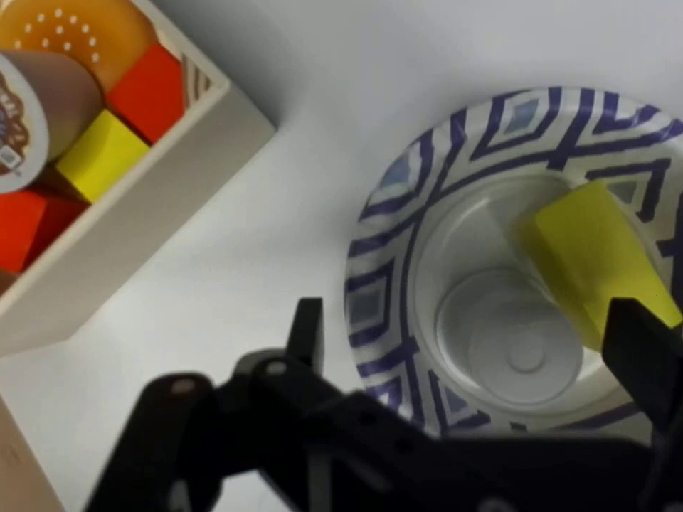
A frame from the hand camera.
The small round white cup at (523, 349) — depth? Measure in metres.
approx. 0.172 m
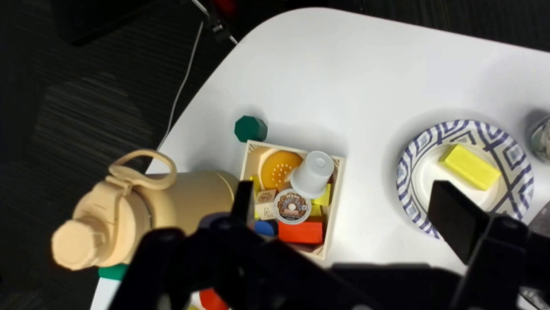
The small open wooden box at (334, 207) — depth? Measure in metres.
approx. 0.429 m
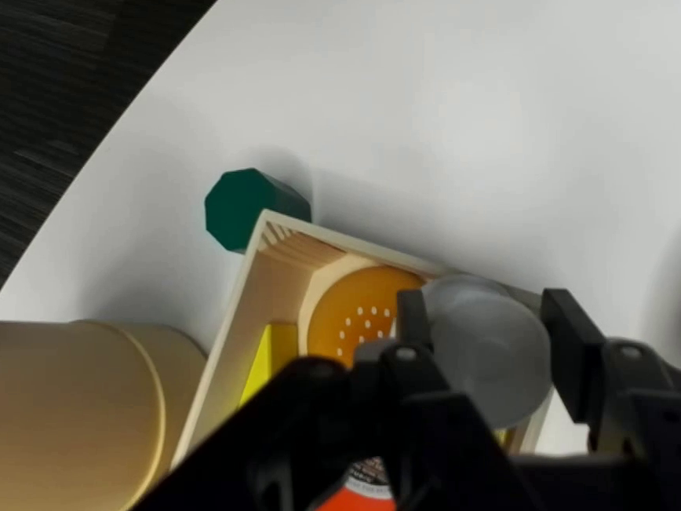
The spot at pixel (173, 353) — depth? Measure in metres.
approx. 0.273 m
